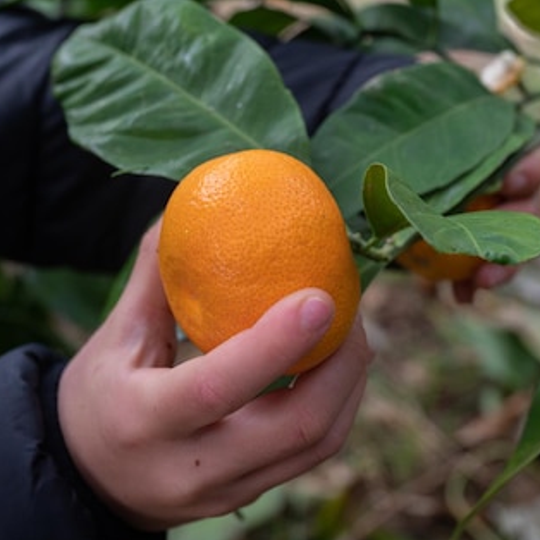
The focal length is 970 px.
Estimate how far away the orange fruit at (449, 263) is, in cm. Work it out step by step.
Opposite edges: (401, 267), (498, 198)
True size ≈ 7.3 cm
Size in pixels = √((498 - 401)² + (267 - 198)²) = 119 px
Distance from the camera = focal length × true size / size in pixels = 970 × 7.3 / 119 = 59.5 cm
